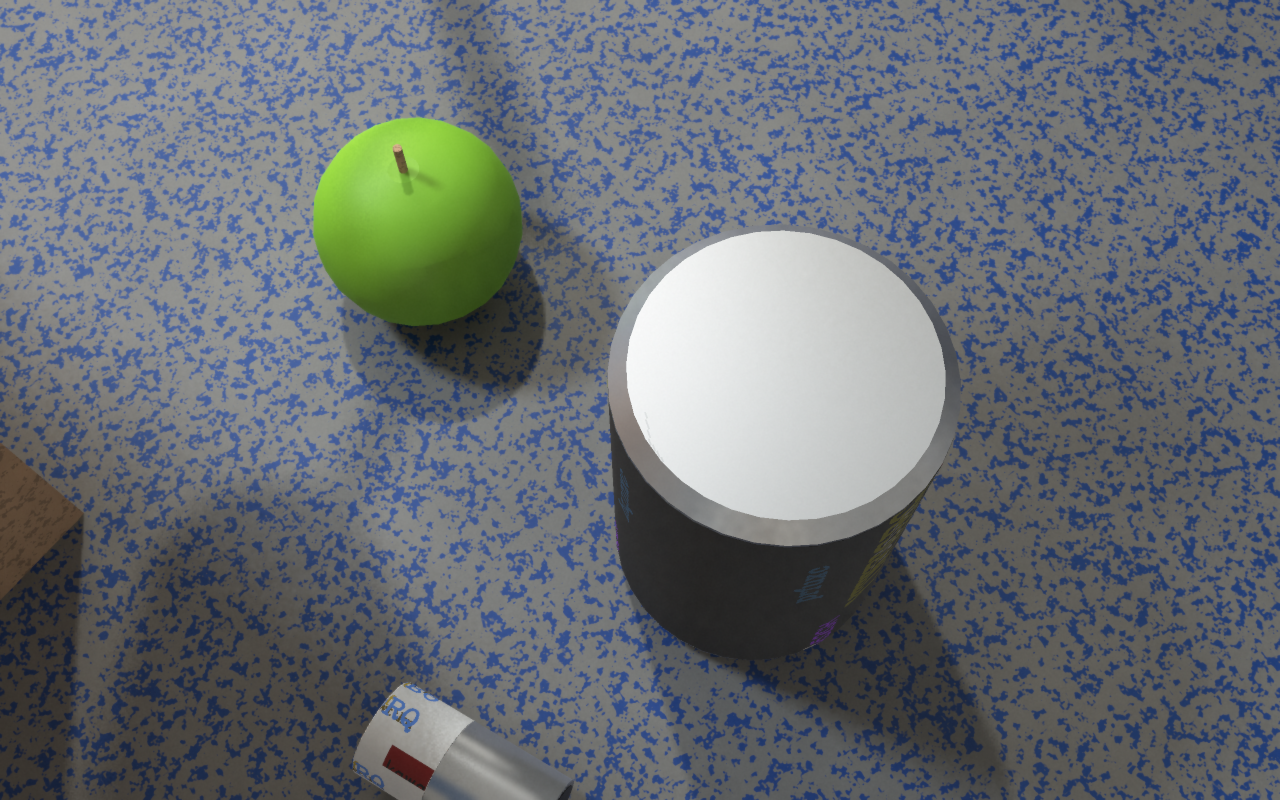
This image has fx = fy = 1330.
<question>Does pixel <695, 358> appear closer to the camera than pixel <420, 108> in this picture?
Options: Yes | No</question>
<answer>Yes</answer>
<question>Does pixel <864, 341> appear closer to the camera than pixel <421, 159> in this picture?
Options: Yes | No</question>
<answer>Yes</answer>
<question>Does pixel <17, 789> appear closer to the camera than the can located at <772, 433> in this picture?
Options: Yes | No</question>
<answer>No</answer>
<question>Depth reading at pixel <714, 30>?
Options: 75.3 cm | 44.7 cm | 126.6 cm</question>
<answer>44.7 cm</answer>
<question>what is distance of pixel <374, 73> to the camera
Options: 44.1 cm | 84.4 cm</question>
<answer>44.1 cm</answer>
